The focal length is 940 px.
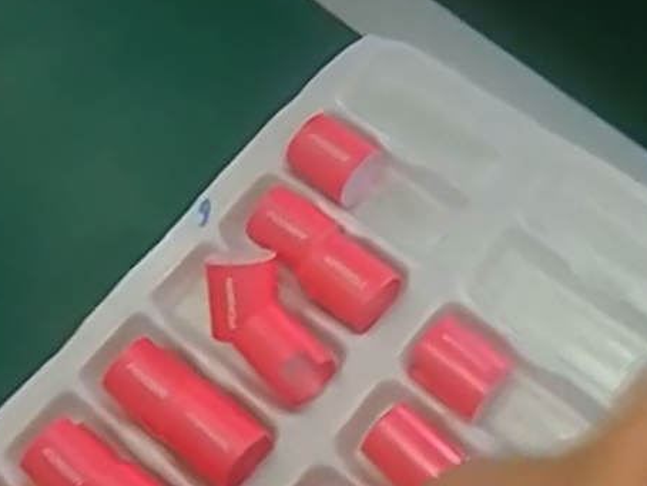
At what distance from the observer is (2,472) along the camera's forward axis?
0.415 meters

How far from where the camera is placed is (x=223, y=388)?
0.414 meters

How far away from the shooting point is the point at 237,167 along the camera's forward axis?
1.494 ft

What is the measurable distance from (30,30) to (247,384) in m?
0.302

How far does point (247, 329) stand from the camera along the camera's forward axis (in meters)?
0.408

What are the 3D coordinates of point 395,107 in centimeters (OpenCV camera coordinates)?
(3.6, -6.7, 46.2)

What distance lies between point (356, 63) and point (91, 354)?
0.186m

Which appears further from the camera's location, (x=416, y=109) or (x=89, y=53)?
(x=89, y=53)

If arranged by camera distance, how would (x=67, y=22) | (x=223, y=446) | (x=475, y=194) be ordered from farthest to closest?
(x=67, y=22), (x=475, y=194), (x=223, y=446)

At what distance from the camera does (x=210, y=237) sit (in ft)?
1.449

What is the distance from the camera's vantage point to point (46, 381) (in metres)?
0.431

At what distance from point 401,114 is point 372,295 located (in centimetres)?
10.3

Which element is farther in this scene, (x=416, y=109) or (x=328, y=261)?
(x=416, y=109)

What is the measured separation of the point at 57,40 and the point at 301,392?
0.316 m

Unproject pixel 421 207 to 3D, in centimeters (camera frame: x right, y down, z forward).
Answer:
(4.7, -1.7, 44.4)

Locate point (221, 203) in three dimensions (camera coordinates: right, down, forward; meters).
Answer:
(-0.047, -0.019, 0.450)

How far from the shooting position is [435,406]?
0.399 metres

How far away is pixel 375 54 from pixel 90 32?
0.747 ft

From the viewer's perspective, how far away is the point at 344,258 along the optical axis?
41.4cm

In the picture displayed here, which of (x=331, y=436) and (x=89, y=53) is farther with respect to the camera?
(x=89, y=53)

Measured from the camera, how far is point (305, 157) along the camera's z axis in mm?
441

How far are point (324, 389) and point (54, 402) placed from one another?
0.383 feet

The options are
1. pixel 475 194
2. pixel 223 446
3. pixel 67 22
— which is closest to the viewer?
pixel 223 446
